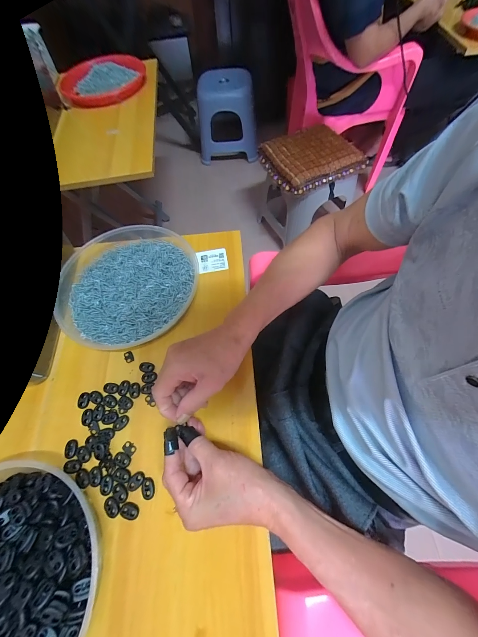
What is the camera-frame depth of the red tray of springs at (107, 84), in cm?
74.0
